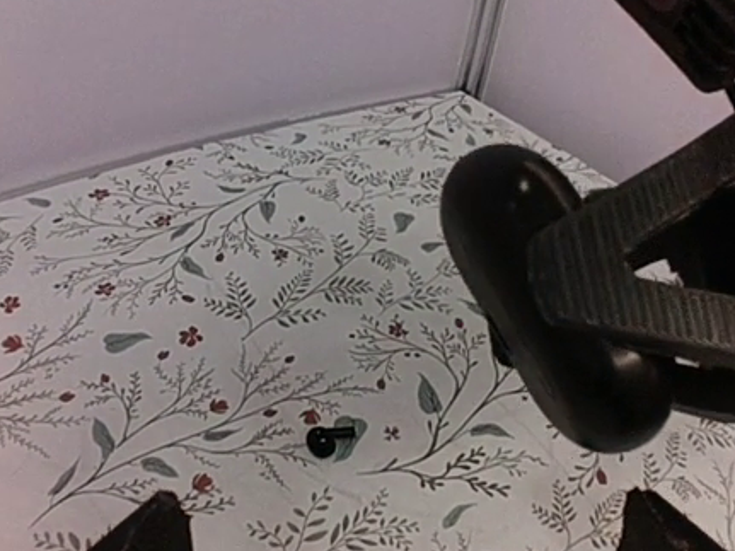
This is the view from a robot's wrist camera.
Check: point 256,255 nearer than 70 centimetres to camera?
yes
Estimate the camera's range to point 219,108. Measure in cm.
58.3 centimetres
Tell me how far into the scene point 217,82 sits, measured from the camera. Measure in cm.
56.3 centimetres
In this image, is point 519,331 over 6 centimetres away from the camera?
yes
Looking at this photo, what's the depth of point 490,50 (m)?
0.766 metres
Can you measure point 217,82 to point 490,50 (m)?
0.405 metres
